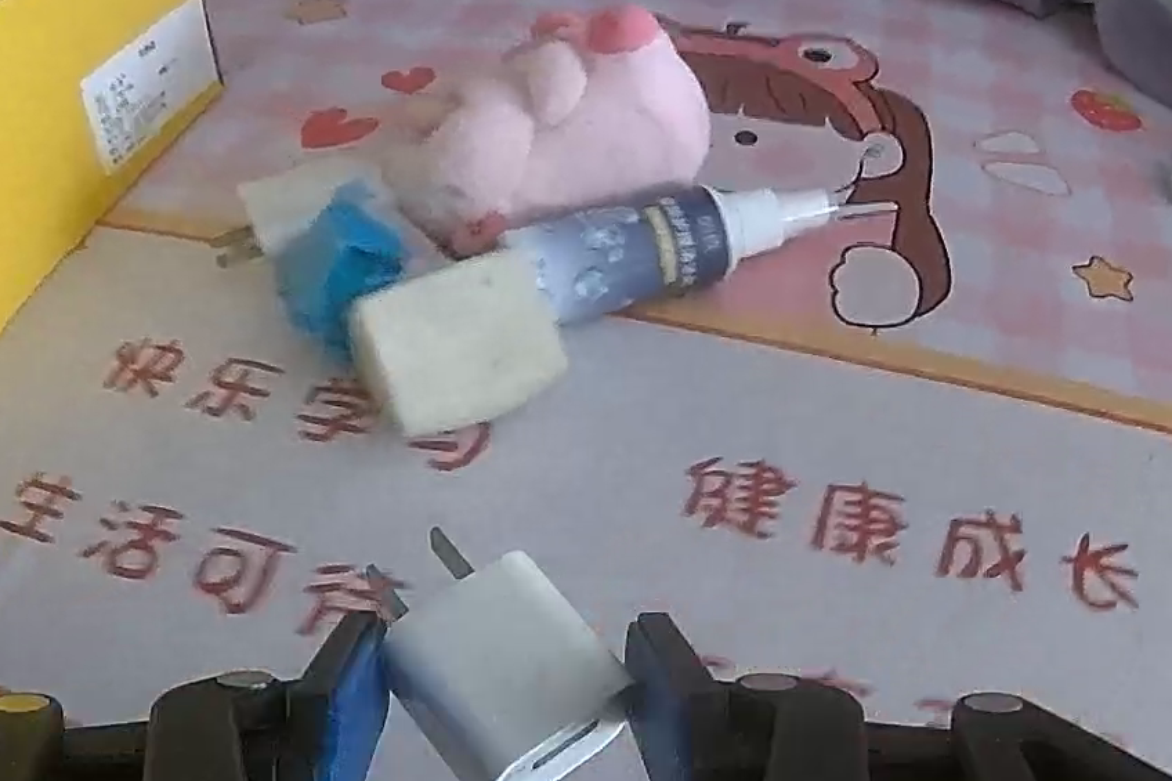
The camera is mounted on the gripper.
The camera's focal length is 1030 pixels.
the depth move for the pink plush toy to reach the white charger plug, relative to the camera, is closer
Measured against the pale block near 455,337, the glue bottle falls to the right in the image.
Vertical direction in the photo, the glue bottle to the white charger plug: down.
In this shot, the vertical image direction of the glue bottle with respect to the pink plush toy is down.
With the glue bottle as reference, camera depth of the white charger plug: closer.
The pale block near 455,337 is the target; the vertical direction the pink plush toy needs to travel in the image is down.
